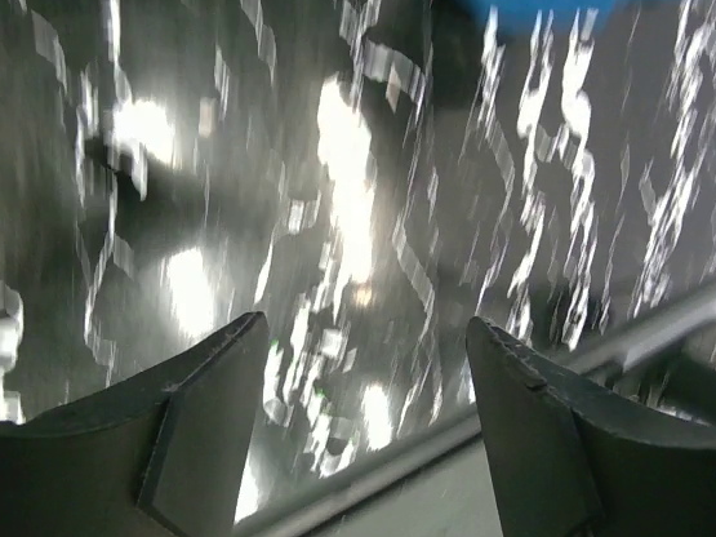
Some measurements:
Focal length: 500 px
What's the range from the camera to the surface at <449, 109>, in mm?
roughly 267 mm

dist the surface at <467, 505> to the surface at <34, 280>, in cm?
roughly 32.0 cm

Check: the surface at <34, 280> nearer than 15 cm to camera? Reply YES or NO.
NO

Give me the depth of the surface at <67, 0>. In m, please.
roughly 0.172 m

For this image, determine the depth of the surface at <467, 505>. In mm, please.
roughly 369 mm

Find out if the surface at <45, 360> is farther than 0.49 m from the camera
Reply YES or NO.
NO

